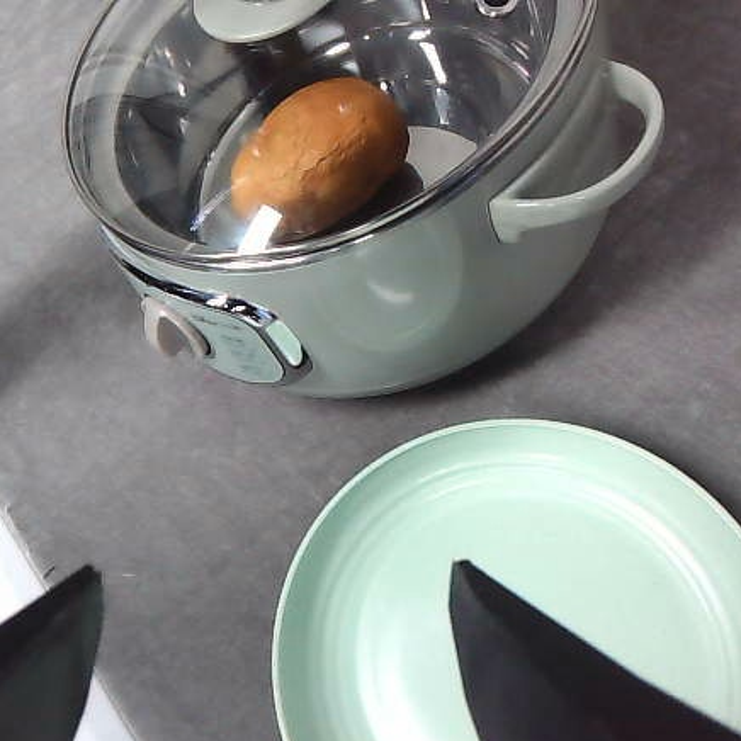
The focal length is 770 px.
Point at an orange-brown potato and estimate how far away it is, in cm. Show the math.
Pixel: (318, 155)
Edges: (270, 205), (383, 92)
Apparent size = sqrt((383 - 270)**2 + (205 - 92)**2) = 160 px
Actual size ~ 7.5 cm
Distance = focal length * actual size / apparent size = 770 * 7.5 / 160 = 36.1 cm
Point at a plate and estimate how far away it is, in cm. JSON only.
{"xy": [582, 536], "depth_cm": 33.2}
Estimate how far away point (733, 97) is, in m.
0.401
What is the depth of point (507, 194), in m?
0.282
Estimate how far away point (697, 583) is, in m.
0.306
